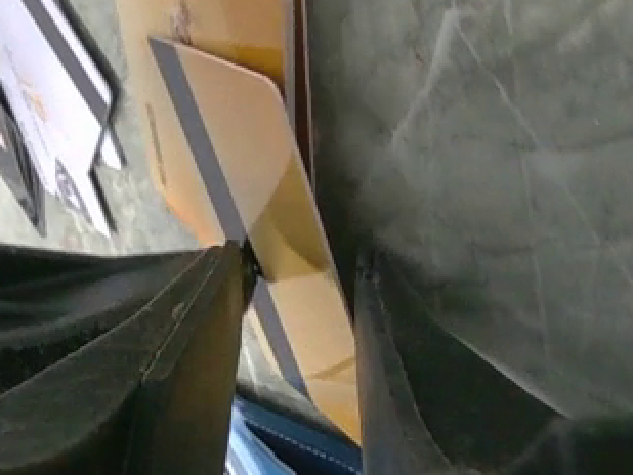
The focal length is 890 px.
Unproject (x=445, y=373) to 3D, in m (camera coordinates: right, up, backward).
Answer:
(0.013, -0.014, -0.091)

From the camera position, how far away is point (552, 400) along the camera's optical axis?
0.13 metres

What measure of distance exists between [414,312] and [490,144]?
2.3cm

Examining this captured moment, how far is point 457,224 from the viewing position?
127 millimetres

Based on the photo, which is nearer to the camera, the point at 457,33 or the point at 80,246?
the point at 457,33

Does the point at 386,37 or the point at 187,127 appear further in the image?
the point at 187,127

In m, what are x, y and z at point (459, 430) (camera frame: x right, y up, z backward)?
(0.012, -0.016, -0.075)

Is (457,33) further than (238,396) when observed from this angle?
No

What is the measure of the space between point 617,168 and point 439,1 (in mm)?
30

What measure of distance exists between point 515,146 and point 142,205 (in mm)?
148

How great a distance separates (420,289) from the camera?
14.5 cm

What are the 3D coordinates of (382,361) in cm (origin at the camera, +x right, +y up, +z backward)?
(0.7, -1.3, -9.6)

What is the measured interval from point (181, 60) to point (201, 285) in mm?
58

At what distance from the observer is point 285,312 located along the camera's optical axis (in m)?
0.19

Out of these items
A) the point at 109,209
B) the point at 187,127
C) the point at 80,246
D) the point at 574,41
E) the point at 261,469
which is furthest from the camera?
the point at 80,246

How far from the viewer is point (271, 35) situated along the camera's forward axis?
0.448 ft

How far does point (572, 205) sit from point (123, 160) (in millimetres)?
151

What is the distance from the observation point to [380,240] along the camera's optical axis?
0.485 ft

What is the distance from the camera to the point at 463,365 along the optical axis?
9.4 cm

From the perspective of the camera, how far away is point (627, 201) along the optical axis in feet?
0.33

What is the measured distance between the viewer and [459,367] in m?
0.09

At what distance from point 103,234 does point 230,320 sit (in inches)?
6.01

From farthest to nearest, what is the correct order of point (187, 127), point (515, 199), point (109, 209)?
point (109, 209), point (187, 127), point (515, 199)
